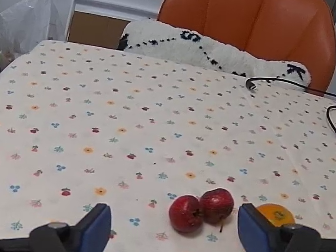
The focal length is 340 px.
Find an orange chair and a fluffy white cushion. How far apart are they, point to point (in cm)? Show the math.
Orange chair: pixel (252, 17), depth: about 87.0 cm
Fluffy white cushion: pixel (216, 54), depth: about 79.3 cm
Gap in the image plane: about 16.9 cm
Depth gap = 87.0 - 79.3 = 7.7 cm
Straight-line distance = sqrt(gap in the image plane^2 + depth gap^2) = sqrt(16.9^2 + 7.7^2) = 18.6 cm
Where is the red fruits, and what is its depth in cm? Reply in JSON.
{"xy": [194, 208], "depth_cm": 22.4}
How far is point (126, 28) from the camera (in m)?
0.806
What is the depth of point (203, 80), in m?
0.468
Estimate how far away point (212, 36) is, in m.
0.882
